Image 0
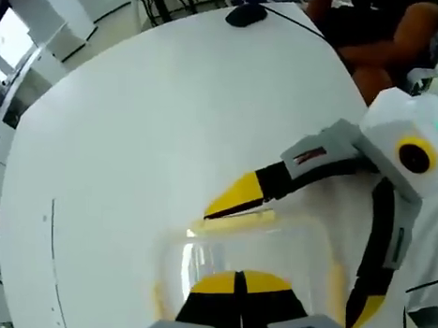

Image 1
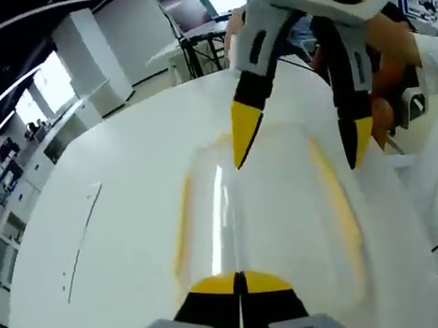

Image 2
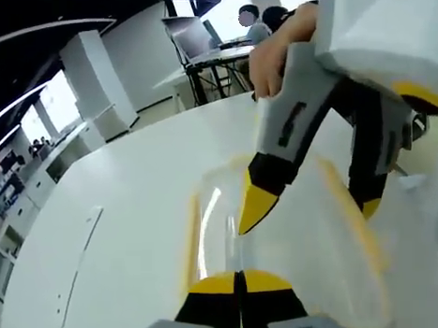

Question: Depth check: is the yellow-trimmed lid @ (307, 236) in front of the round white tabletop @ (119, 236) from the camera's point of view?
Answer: yes

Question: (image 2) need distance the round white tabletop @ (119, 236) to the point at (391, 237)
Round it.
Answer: 15 inches

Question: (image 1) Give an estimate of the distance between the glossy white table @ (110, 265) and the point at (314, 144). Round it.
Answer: 14 inches

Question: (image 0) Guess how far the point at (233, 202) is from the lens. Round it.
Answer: 5 inches

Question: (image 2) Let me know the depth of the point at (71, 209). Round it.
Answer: 18 inches

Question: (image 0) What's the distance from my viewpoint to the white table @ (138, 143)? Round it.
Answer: 10 inches

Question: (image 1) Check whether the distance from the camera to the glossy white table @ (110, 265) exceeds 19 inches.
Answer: no

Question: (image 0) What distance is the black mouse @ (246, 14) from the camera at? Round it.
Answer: 12 inches

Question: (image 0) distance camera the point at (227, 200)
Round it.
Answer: 5 inches

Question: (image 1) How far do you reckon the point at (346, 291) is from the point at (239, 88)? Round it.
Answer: 8 inches

